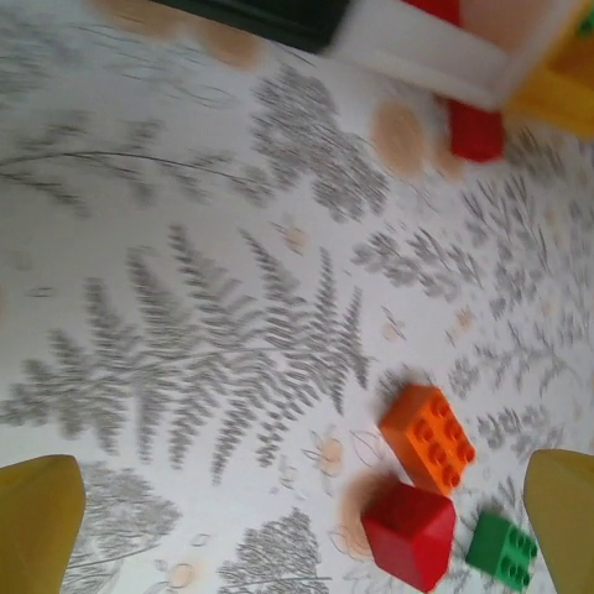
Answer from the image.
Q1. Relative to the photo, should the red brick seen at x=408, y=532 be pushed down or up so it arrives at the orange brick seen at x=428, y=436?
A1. up

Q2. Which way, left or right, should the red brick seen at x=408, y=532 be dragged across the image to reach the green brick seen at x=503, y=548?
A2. right

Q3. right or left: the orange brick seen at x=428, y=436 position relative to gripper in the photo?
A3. right

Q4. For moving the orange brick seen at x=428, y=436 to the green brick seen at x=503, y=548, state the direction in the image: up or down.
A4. down

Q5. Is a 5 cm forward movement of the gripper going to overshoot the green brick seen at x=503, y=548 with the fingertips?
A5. No.

